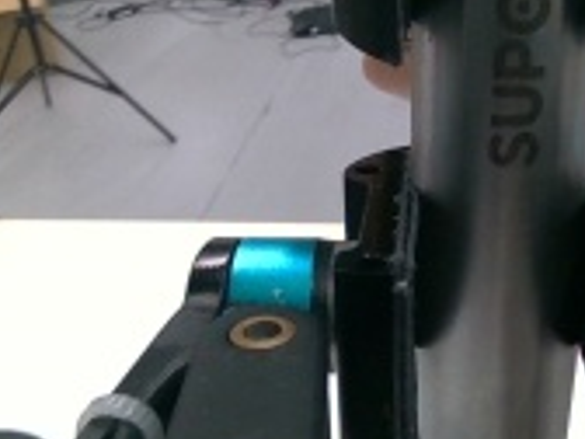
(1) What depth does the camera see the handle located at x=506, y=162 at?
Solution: 3.3 inches
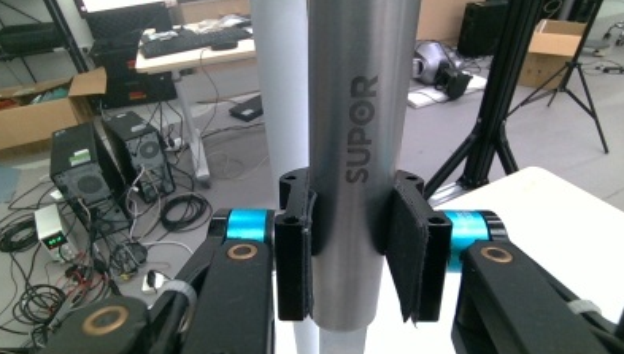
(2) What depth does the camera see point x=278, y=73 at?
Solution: 5.0 inches
